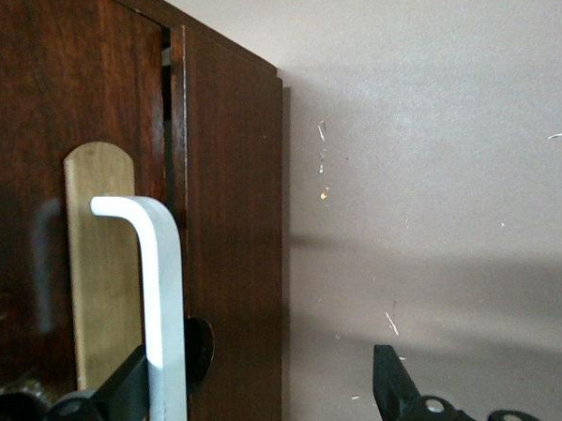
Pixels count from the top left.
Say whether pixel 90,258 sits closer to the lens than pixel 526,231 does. Yes
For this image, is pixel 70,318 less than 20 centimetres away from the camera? Yes
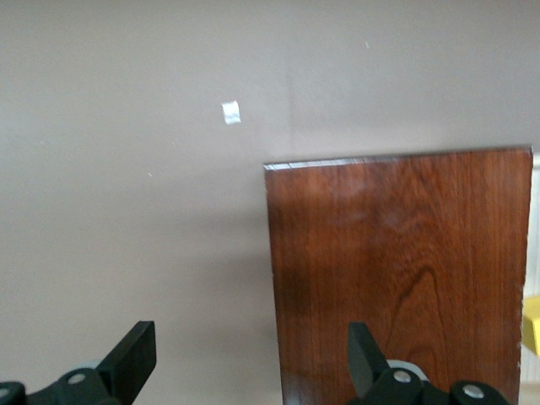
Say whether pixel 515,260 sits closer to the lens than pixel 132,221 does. Yes
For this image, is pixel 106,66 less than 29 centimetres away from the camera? No
